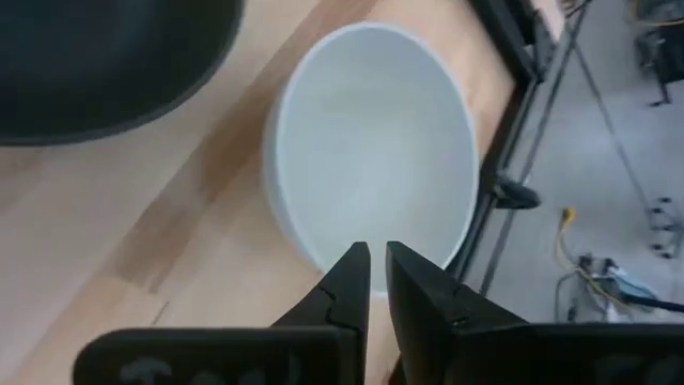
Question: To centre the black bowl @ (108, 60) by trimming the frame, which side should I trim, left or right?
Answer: right

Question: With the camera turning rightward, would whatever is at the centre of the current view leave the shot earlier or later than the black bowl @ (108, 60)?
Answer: later

